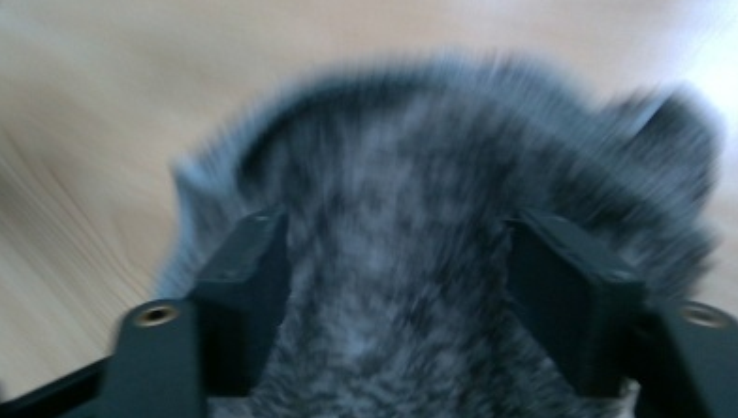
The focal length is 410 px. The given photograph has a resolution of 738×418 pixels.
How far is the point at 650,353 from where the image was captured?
2.51 inches

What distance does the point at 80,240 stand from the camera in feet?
0.592

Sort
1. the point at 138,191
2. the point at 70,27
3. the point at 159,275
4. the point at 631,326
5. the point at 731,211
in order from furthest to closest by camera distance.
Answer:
the point at 70,27, the point at 138,191, the point at 159,275, the point at 731,211, the point at 631,326

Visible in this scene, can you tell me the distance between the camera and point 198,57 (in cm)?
24.9

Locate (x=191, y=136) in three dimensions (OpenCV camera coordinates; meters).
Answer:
(-0.091, -0.037, 0.208)

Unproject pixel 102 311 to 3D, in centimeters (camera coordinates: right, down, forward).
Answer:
(-10.4, 4.0, 15.7)

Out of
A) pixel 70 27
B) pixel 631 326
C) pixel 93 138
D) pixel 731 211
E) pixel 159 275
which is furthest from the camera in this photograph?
pixel 70 27

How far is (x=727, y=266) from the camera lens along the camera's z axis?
11.9cm

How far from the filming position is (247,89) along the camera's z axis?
0.729ft

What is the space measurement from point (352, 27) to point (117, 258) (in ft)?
0.573

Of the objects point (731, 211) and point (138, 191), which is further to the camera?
point (138, 191)

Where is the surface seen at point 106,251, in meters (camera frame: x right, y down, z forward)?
(-0.113, 0.018, 0.174)

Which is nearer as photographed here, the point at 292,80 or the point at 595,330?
the point at 595,330

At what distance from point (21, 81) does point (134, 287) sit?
206 millimetres

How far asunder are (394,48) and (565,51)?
0.282 ft

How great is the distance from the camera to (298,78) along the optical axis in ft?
0.723

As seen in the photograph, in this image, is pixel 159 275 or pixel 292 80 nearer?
pixel 159 275

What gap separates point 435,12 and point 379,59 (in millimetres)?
50

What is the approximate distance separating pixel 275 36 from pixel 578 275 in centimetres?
23.0

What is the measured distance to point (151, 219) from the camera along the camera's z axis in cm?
18.0

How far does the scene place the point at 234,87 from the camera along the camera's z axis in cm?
22.6

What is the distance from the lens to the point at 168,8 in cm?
29.2
